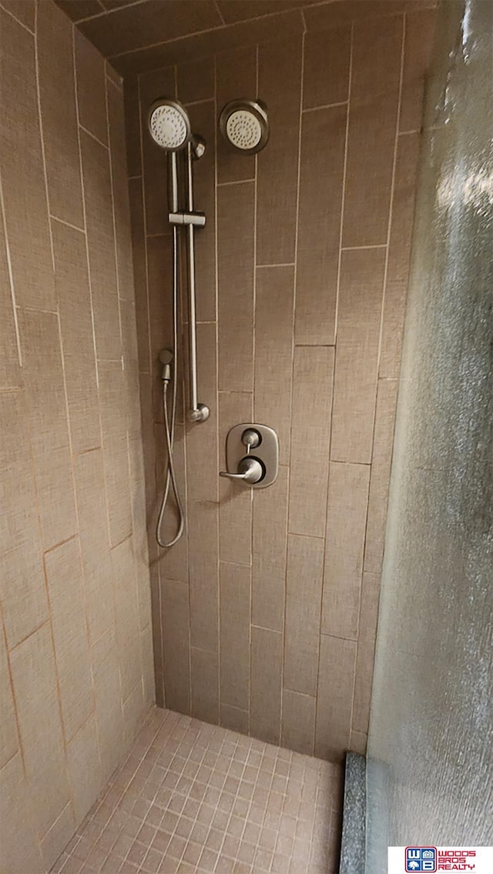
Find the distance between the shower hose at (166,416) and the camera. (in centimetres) 133.5 centimetres.
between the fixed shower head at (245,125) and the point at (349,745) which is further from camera The point at (349,745).
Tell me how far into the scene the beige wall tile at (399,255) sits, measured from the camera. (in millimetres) 1085 millimetres.
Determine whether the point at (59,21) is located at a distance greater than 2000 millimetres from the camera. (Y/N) N.
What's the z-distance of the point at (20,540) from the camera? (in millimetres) 1020 millimetres.
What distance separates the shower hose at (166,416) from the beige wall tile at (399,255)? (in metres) 0.746 metres.
